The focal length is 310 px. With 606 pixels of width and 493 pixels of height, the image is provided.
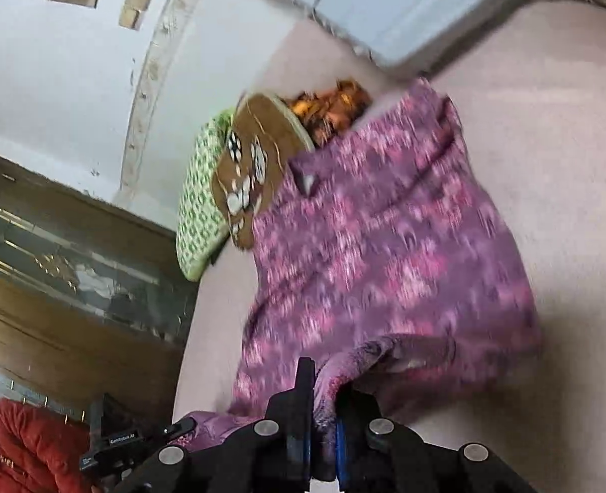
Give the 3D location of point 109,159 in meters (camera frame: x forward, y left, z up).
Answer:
(1.219, 0.909, 0.438)

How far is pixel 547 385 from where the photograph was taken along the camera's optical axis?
12.6cm

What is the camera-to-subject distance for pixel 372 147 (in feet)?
1.376

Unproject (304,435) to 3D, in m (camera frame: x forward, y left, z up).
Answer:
(0.073, 0.000, -0.051)

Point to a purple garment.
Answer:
[382,253]

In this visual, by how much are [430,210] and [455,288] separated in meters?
0.088

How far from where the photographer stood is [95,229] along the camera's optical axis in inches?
51.09

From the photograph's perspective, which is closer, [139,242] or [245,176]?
[245,176]

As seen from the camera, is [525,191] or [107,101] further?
[107,101]

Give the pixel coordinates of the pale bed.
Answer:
(588, 193)

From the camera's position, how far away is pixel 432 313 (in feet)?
0.761

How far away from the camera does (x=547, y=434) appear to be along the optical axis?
109mm

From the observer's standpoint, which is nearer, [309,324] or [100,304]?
[309,324]

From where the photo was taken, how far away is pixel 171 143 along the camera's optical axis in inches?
44.38

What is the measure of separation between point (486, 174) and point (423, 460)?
0.258 m

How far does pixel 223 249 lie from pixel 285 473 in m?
0.962

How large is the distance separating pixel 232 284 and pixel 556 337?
28.39 inches

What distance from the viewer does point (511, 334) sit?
0.159 meters

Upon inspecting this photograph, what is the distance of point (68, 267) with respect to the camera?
1160 mm
